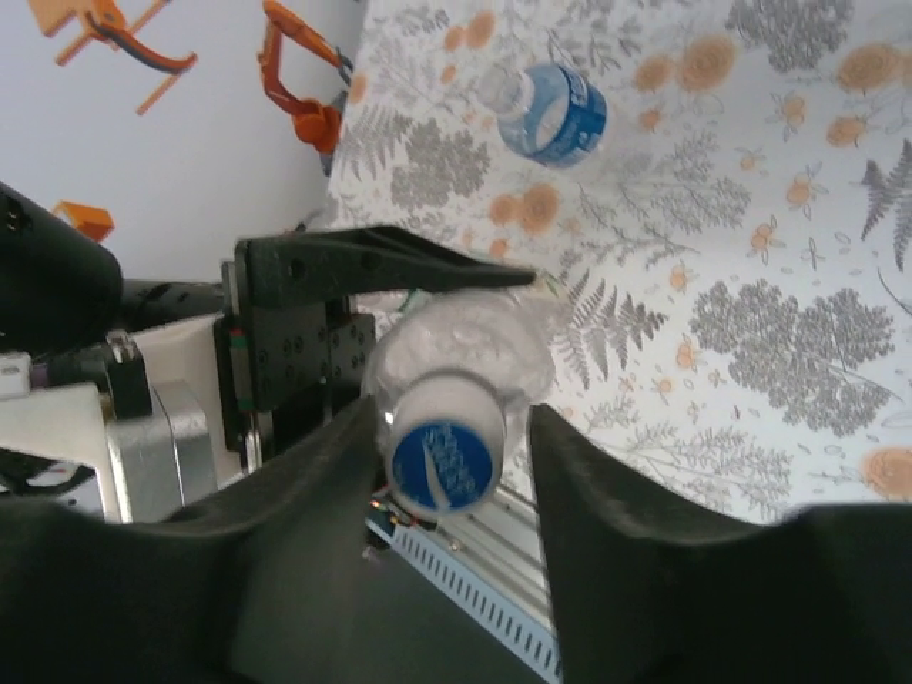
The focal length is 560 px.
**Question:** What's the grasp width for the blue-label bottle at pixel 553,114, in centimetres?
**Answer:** Just about 6 centimetres.

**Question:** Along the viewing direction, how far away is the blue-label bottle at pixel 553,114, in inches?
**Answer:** Around 14 inches.

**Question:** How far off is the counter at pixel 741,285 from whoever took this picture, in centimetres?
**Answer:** About 39 centimetres.

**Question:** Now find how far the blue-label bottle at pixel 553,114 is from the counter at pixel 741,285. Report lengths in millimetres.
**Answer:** approx 176 millimetres

